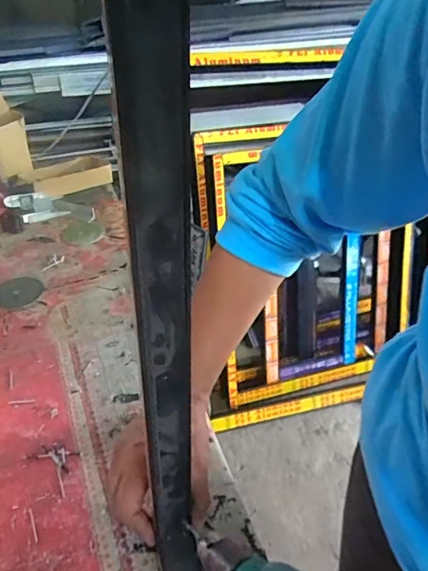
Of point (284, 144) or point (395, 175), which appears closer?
point (395, 175)

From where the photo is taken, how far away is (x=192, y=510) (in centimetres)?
45.3

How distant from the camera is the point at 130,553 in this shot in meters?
0.447

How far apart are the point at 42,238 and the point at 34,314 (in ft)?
0.786

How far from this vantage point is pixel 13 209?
956mm

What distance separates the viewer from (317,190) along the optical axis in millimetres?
360

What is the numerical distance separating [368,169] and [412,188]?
33 mm

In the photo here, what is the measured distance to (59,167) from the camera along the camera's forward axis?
1.082 metres

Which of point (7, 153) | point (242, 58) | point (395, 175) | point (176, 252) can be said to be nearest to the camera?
point (176, 252)

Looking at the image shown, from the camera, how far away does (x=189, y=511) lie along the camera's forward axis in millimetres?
450

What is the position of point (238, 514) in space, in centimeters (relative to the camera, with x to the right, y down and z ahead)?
(2.4, 23.5, 47.9)

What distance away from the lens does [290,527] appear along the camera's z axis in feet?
4.044

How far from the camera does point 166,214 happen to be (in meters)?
0.256

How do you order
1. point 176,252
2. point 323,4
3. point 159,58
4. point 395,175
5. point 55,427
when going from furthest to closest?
1. point 323,4
2. point 55,427
3. point 395,175
4. point 176,252
5. point 159,58

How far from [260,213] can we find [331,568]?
1.132 m

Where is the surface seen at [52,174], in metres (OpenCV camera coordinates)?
(-0.389, -0.268, 1.051)

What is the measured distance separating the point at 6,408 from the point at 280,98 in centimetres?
152.9

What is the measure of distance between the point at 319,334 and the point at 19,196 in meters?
1.201

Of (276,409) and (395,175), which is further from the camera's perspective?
(276,409)

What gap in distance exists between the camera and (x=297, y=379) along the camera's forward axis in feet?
5.160

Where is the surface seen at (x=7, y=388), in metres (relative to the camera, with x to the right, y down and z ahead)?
(-0.279, 0.138, 0.596)

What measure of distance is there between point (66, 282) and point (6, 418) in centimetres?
28.4
